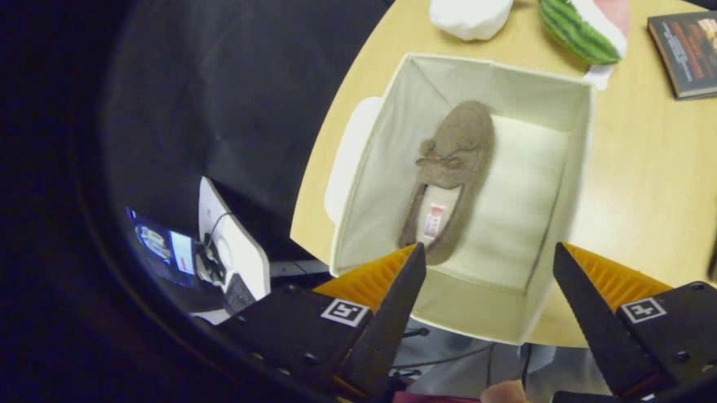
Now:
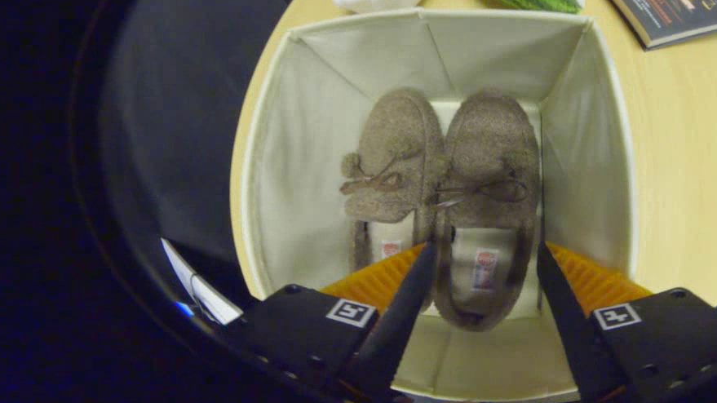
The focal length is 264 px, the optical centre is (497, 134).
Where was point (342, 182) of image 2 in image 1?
[418, 157]
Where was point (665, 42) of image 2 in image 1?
[695, 94]
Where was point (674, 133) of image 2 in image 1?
[679, 175]
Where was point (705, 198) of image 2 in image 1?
[692, 238]
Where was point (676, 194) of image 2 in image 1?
[664, 227]
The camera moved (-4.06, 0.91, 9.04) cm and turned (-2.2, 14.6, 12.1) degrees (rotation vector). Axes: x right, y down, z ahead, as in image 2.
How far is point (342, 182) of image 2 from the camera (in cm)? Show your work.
Same point in image 1: (418, 157)
Lens distortion: too large to triangulate
Depth by eye ≈ 18.2 cm
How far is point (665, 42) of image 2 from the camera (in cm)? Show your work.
Same point in image 1: (695, 94)
Lens distortion: too large to triangulate
Depth by eye ≈ 29.6 cm
